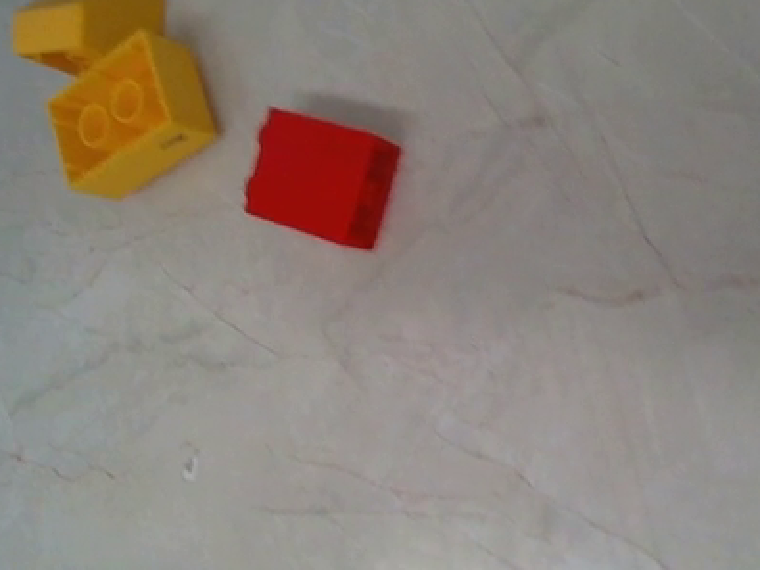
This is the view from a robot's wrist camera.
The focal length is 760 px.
**Two claims: the yellow lego @ (77,20) is to the left of the red lego @ (325,173), or the yellow lego @ (77,20) is to the right of the red lego @ (325,173), from the camera's view. Which direction appears in the false claim: right or left? Answer in JSON.**
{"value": "right"}

**If the wrist camera were aimed at the yellow lego @ (77,20), which way should it pan to aim at the red lego @ (325,173), right or left? Answer in JSON.**
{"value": "right"}

**If you cropped rows off the bottom of the photo one at a time, which of the yellow lego @ (77,20) or the red lego @ (325,173) would disappear first? Answer in JSON.**
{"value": "the red lego"}

